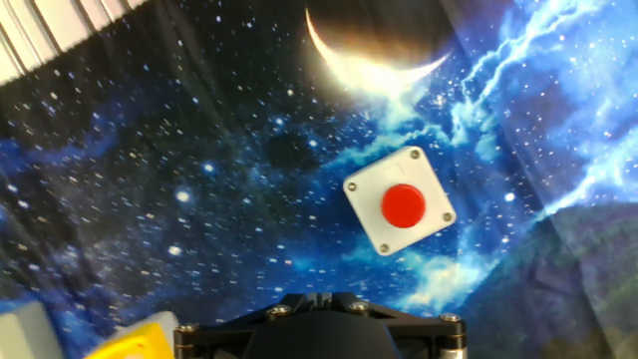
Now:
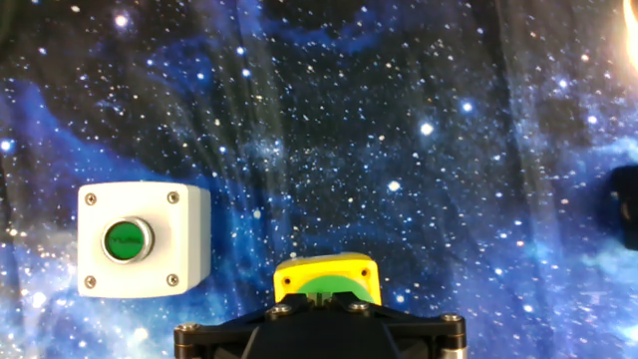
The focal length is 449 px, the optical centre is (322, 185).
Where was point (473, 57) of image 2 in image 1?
[197, 125]
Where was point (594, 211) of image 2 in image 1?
[339, 218]
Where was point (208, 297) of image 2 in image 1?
out of view
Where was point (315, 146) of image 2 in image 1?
[97, 236]
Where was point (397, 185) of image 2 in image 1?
[171, 247]
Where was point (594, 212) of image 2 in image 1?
[339, 218]
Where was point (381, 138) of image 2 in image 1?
[145, 214]
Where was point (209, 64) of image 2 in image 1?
out of view
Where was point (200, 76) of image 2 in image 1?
out of view
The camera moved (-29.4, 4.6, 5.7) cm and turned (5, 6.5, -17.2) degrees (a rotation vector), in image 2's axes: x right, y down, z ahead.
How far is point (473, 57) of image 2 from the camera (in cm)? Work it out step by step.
Same point in image 1: (197, 125)
Lens distortion: small
With the camera's turn undone = (197, 125) rotated by (-5, -6.5, 17.2) degrees = (161, 120)
Disparity in x = 161 - 473 = -312 px
Pixels from centre = 161 - 322 = -161 px
Depth = (focal length · move right - pixels from centre · move ahead) / disparity = (449 · (-29.4) - (-161) · 5.7) / (-312) = (-13200.6 - (-917.7)) / (-312) = -12282.9 / (-312) = 39.4 cm
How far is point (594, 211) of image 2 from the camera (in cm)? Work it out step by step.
Same point in image 1: (339, 218)
Lens distortion: small
With the camera's turn undone = (339, 218) rotated by (-5, -6.5, 17.2) degrees = (272, 253)
Disparity in x = 272 - 594 = -322 px
Pixels from centre = 272 - 322 = -50 px
Depth = (focal length · move right - pixels from centre · move ahead) / disparity = (449 · (-29.4) - (-50) · 5.7) / (-322) = (-13200.6 - (-285)) / (-322) = -12915.6 / (-322) = 40.1 cm
